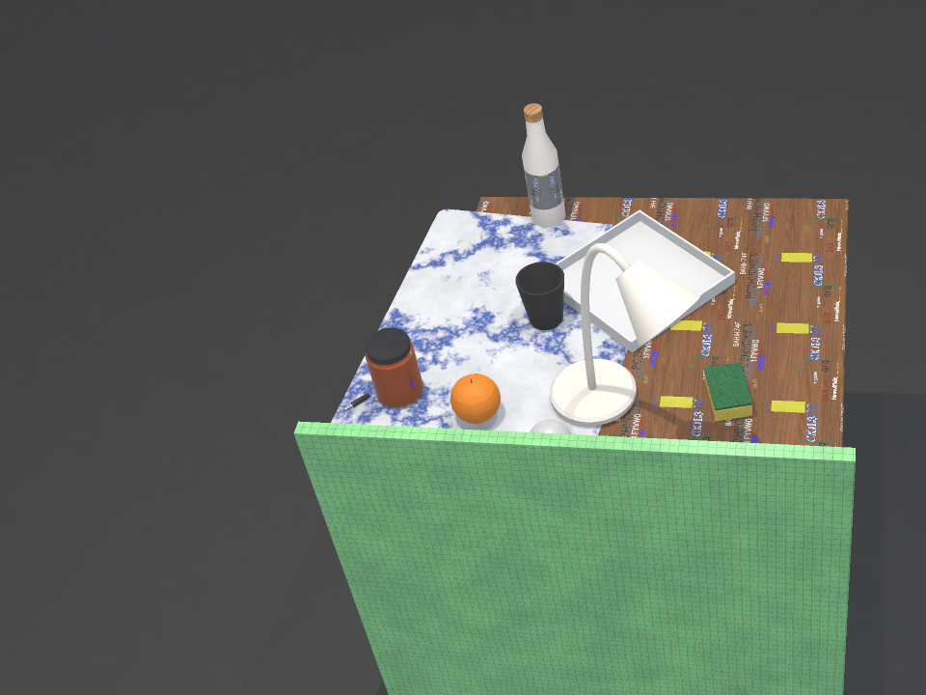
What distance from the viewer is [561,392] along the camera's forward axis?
218.4 cm

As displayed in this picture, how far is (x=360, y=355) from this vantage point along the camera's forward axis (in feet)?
10.76

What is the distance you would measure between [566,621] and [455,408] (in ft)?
1.29

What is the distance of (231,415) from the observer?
10.527ft

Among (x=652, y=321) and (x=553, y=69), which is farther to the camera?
(x=553, y=69)

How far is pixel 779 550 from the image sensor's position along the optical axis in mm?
1725

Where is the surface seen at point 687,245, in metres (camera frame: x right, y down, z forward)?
(0.373, -0.169, 2.374)

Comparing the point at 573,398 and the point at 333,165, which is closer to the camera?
the point at 573,398

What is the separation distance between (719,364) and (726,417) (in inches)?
4.60

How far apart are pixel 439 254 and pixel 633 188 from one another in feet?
3.88

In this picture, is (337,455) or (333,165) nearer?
(337,455)

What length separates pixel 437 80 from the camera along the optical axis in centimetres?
402.0

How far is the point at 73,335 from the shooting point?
3.49 m

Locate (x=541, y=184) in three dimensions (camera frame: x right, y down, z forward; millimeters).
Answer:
(134, -276, 2425)

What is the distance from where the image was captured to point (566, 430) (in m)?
2.08

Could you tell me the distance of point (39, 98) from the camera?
14.061 ft

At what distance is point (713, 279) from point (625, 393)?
294 mm
